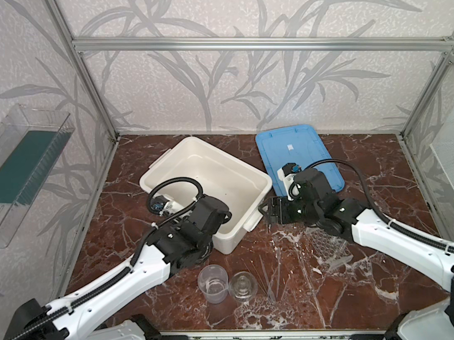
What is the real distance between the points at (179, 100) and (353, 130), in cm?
71.9
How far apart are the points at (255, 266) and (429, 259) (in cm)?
51.1
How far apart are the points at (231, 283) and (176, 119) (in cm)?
68.3
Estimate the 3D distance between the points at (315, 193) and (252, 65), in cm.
58.9
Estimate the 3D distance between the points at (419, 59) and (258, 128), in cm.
61.9
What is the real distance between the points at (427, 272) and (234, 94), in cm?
85.0
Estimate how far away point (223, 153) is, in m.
0.947
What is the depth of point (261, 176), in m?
0.893
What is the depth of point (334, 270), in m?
0.887
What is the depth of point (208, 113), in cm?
121.3
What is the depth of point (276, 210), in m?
0.744
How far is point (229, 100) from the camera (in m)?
1.167
